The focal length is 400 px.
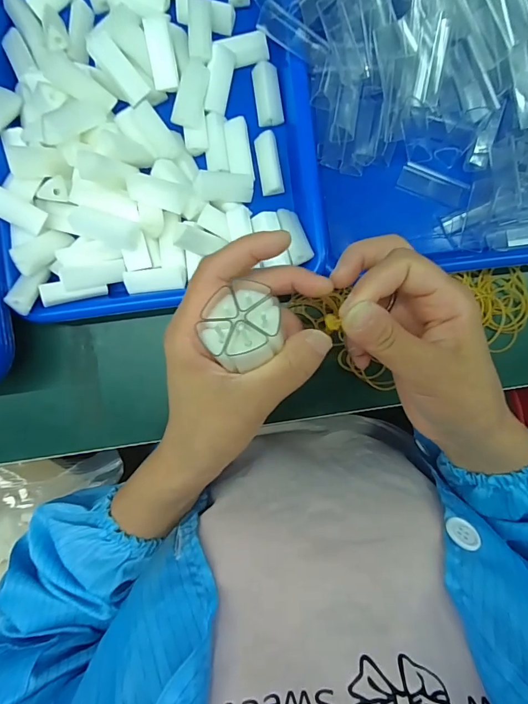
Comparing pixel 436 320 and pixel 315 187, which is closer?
pixel 436 320

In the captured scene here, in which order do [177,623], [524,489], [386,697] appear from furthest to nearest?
[524,489], [177,623], [386,697]

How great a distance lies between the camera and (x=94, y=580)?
26.3 centimetres

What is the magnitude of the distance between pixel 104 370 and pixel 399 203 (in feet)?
0.940

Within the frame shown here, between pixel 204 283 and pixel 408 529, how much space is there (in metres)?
0.184

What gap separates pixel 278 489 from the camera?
0.927 ft

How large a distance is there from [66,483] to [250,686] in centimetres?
34.5

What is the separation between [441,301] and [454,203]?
0.514ft

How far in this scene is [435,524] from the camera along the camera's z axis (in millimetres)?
234

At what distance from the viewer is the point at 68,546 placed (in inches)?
10.36

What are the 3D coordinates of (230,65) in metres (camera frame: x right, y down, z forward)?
(-0.026, -0.226, 0.305)

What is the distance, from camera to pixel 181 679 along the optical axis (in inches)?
6.79

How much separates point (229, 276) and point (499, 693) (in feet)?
0.687

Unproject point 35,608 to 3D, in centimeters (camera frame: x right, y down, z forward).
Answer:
(-15.2, 17.0, 27.7)

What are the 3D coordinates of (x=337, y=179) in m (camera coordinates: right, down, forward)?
(0.063, -0.146, 0.325)

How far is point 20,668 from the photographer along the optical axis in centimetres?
24.7

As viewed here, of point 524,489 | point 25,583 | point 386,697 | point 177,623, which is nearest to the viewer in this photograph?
point 386,697

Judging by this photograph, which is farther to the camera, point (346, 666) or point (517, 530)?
point (517, 530)

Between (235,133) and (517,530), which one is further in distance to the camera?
(235,133)

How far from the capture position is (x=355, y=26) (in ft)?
0.949

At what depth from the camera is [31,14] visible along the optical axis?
1.019 ft

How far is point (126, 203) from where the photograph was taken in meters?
0.293

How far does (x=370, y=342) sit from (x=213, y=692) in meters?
0.172
